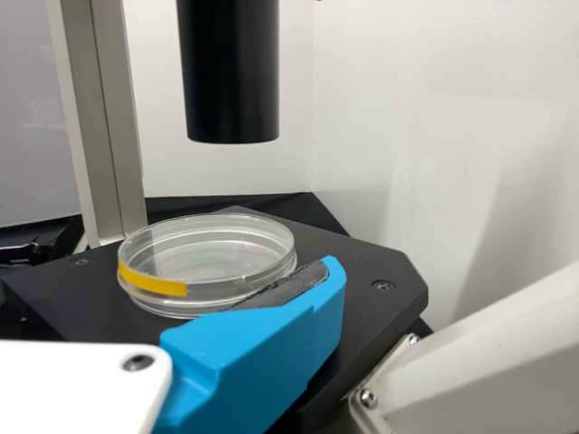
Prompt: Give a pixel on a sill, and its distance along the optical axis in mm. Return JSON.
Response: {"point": null, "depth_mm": null}

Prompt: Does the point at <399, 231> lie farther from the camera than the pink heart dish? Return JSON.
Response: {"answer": null}

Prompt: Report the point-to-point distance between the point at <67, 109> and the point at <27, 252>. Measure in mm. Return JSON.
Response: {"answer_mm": 124}

